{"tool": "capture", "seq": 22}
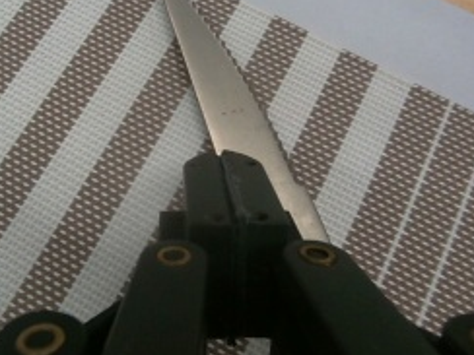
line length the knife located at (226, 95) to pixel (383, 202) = 2.1 inches
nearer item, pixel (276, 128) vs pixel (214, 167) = pixel (214, 167)
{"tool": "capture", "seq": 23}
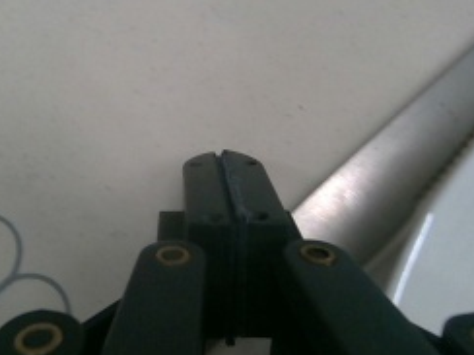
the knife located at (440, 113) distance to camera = 4.7 inches
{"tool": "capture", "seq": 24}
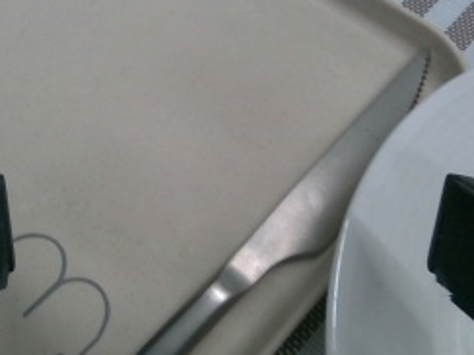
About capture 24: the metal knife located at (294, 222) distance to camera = 5.9 inches
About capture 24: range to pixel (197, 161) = 6.1 inches
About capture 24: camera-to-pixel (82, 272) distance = 5.3 inches
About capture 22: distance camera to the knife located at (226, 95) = 3.8 inches
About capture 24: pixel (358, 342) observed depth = 4.3 inches
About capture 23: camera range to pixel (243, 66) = 4.7 inches
